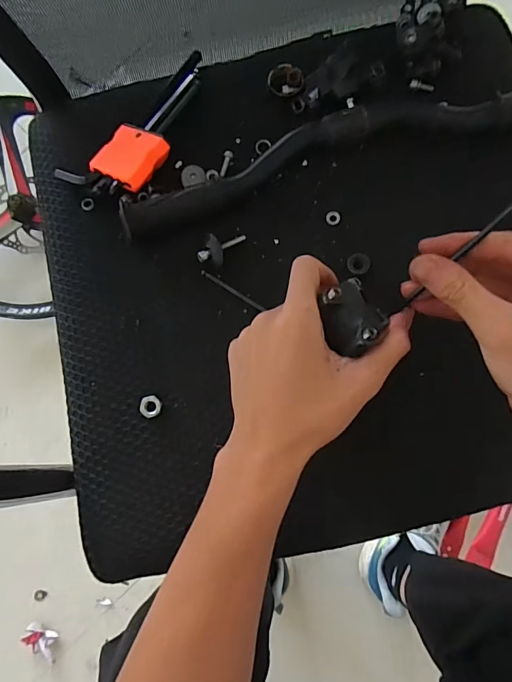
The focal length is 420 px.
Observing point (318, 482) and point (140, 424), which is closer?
point (140, 424)

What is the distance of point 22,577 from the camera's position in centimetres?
77.7

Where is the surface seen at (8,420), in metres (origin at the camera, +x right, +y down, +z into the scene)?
(-0.492, 0.159, 0.840)

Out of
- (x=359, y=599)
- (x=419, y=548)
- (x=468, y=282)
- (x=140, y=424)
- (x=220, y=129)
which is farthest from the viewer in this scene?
(x=359, y=599)

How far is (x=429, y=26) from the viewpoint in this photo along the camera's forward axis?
347mm

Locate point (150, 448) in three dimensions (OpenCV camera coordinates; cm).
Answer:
(-8.4, 8.7, 33.9)

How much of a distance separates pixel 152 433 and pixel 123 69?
826mm

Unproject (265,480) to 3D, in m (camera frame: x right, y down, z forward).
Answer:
(0.006, 0.080, 0.242)

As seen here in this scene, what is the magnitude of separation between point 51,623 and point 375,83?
3.139ft

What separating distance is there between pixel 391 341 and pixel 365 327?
0.88 inches

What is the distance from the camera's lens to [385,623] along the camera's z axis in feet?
2.448

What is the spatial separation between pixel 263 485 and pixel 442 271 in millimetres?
157

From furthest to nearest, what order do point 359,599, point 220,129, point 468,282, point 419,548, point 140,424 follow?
point 359,599 → point 419,548 → point 220,129 → point 140,424 → point 468,282

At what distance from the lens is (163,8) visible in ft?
2.808

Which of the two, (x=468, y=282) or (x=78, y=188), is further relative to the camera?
(x=78, y=188)

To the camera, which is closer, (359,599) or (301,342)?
(301,342)

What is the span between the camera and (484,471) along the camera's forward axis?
0.347m

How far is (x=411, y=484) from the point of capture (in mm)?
368

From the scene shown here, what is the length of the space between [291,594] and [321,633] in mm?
87

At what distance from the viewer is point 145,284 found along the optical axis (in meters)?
0.360

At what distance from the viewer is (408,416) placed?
384mm

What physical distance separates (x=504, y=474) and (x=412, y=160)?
27.9 cm

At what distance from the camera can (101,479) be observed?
34.4 cm
